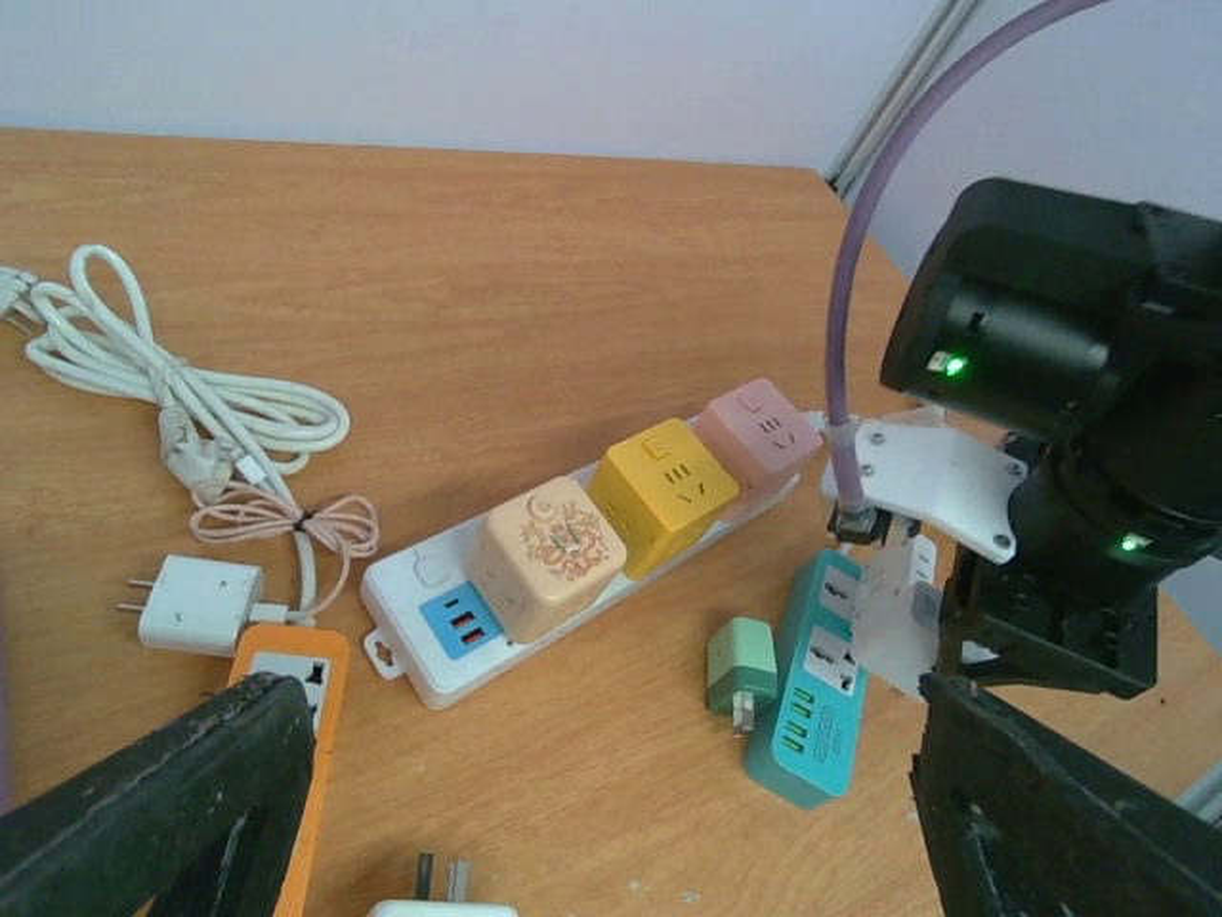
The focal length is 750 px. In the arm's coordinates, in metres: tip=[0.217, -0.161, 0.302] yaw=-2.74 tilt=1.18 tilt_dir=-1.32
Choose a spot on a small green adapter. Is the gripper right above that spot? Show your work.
Small green adapter: at (741, 669)
Spot straight below the gripper: below the picture
Error right in the picture ≈ 0.169 m
Error up in the picture ≈ 0.137 m
Picture right, in the arm's axes = (cos(yaw), sin(yaw)) = (cos(-2.74), sin(-2.74)) = (-0.920, -0.391)
Picture up, in the arm's axes = (-sin(yaw), cos(yaw)) = (0.391, -0.920)
Move = error right × picture right + error up × picture up = 0.169 × (-0.920, -0.391) + 0.137 × (0.391, -0.920) = (-0.102, -0.192) m
New position = tip + move = (0.217, -0.161) + (-0.102, -0.192) = (0.115, -0.353) m
Distance to move = √((-0.102)² + (-0.192)²) = 0.217 m
Lined up (within 0.02 m)? 0.217 ≥ 0.02, so no
